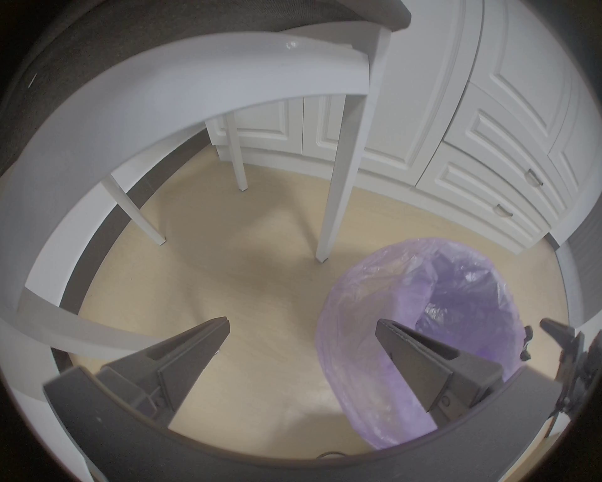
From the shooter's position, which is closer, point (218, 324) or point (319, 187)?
point (218, 324)

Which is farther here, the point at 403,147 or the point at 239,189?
the point at 239,189

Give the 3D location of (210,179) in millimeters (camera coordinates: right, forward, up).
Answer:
(-363, 575, 246)

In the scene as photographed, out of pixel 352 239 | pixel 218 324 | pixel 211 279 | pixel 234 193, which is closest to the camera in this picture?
pixel 218 324

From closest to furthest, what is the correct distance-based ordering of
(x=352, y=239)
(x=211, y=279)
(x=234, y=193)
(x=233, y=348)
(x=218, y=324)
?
(x=218, y=324), (x=233, y=348), (x=211, y=279), (x=352, y=239), (x=234, y=193)

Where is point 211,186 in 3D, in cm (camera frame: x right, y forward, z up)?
(-33.9, 55.3, 20.9)

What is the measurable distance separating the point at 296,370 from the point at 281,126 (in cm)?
65.5

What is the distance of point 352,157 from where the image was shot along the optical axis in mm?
169

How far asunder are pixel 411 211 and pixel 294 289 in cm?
49.8

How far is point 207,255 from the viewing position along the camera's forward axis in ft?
1.32

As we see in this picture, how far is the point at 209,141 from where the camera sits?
0.75 meters

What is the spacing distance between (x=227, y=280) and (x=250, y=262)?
7.2cm

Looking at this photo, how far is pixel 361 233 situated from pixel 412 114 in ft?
1.18

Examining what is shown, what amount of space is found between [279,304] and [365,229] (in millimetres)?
322

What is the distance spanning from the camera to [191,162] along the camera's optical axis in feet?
2.15

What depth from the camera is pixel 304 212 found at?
49.1cm

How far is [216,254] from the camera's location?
1.334 ft

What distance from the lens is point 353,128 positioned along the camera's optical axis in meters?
0.14

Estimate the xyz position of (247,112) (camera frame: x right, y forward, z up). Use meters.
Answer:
(-0.176, 0.432, 0.423)

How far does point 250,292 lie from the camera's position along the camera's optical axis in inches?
14.04

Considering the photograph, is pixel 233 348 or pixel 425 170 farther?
pixel 425 170

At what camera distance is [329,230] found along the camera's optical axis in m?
0.29

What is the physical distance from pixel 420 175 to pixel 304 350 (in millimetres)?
590
